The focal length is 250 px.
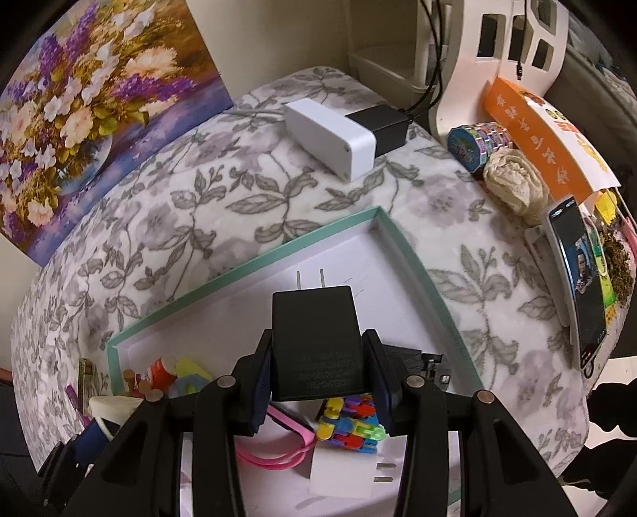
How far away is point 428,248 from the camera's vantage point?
0.630 ft

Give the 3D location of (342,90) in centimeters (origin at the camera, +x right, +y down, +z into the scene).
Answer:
(3.7, -27.5, 29.0)

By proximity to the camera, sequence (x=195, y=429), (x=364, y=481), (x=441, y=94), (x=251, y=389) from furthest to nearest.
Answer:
(x=441, y=94) → (x=364, y=481) → (x=251, y=389) → (x=195, y=429)

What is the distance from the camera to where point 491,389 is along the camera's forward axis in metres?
0.144

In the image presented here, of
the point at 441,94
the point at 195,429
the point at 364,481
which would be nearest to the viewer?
the point at 195,429

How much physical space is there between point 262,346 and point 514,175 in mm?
267

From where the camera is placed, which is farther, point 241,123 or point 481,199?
point 241,123

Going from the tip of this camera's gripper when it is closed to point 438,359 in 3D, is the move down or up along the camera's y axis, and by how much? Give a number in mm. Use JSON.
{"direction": "down", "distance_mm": 19}

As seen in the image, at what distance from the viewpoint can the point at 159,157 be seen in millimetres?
300

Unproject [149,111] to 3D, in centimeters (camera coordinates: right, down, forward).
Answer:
(-26.0, -25.2, 24.8)

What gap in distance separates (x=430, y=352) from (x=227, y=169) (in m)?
0.277

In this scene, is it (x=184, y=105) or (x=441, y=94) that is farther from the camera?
(x=184, y=105)

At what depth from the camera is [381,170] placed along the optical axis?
0.227 metres

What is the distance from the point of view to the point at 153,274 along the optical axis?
224 millimetres

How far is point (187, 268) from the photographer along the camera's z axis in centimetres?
21.9

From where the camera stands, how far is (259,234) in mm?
219

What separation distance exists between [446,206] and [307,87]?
0.943ft

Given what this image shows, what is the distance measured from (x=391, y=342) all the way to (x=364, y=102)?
0.307 meters

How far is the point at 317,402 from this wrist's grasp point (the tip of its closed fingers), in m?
0.067

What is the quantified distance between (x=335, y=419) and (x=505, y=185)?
0.809 feet

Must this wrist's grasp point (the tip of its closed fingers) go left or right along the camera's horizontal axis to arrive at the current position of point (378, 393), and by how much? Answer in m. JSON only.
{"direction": "right", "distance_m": 0.022}

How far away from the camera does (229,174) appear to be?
25.2 cm

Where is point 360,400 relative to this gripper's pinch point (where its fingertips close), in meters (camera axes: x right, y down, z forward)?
(0.025, 0.041, 0.004)

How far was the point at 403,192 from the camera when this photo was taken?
0.214 meters

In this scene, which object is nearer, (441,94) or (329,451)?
(329,451)

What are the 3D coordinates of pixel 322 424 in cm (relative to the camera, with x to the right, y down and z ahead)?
(0.3, 9.1, 12.7)

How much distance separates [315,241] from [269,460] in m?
0.168
